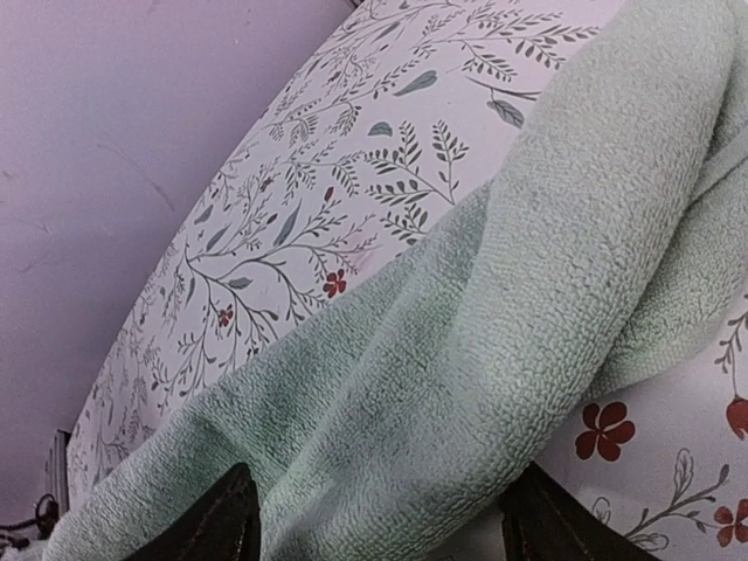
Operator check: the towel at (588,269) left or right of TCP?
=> Right
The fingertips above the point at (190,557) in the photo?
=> Yes
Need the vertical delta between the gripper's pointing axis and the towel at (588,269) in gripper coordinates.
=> Up 2.2 inches
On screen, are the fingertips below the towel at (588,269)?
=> Yes
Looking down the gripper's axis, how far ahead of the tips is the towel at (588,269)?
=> About 0.4 inches
